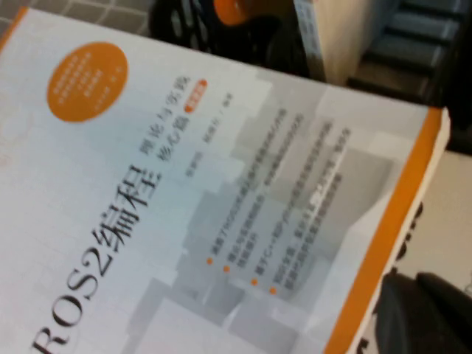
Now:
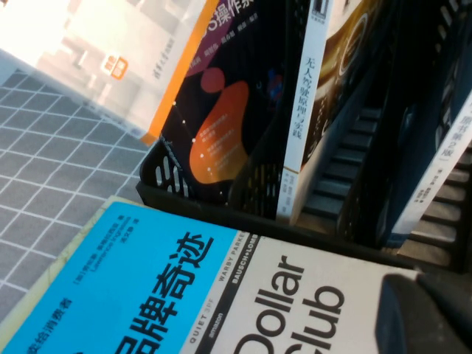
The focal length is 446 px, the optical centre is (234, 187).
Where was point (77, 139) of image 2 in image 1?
out of view
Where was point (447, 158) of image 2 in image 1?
out of view
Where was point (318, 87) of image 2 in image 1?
out of view
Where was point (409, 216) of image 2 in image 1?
out of view
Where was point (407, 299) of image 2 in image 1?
on the gripper
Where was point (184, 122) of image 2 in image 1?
out of view
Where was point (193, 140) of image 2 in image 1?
out of view
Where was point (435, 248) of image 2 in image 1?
out of view
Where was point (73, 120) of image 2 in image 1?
out of view
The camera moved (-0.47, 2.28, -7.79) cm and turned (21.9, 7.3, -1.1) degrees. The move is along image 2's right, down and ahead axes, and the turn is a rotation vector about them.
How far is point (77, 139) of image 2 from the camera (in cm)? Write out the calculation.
Same point in image 1: out of view, so can't triangulate
Depth by eye ≈ 54.0 cm
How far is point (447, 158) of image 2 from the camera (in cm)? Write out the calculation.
Same point in image 1: out of view, so can't triangulate
Depth by eye ≈ 25.3 cm
